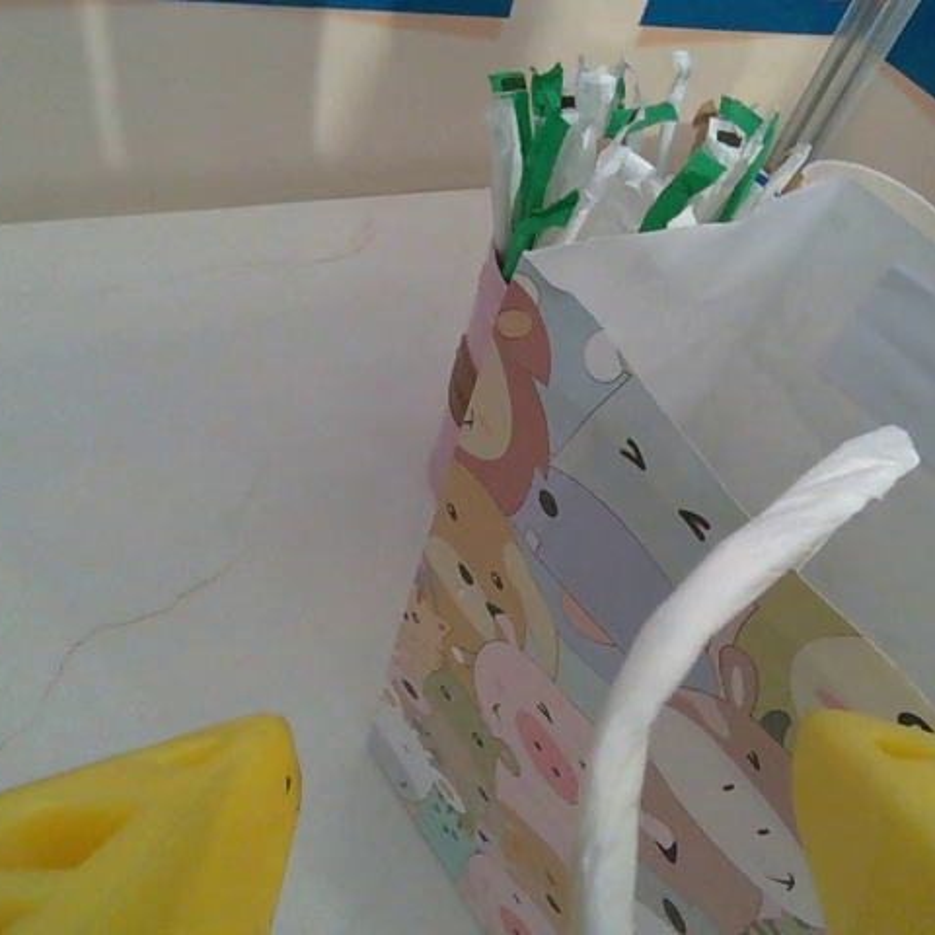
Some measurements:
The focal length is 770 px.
Aligning the TCP with the bag handle at (780, 540) requires a shift to the right.
To center the printed paper bag at (581, 505) on the tool axis, the gripper moves 0.7 centimetres right and 0.1 centimetres up.
The gripper, to aim squarely at the bag handle at (780, 540), must move in the image up.
